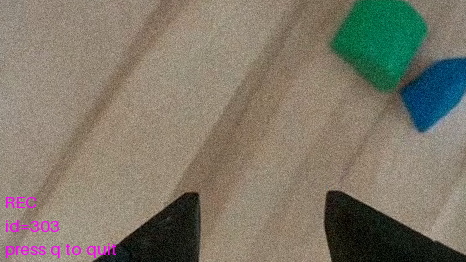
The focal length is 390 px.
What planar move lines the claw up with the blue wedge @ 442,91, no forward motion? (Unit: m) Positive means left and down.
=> -0.094, -0.016
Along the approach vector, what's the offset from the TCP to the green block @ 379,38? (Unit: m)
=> 0.079
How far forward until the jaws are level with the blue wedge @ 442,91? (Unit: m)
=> 0.085
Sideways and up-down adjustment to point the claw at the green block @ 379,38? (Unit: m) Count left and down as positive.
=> -0.058, -0.041
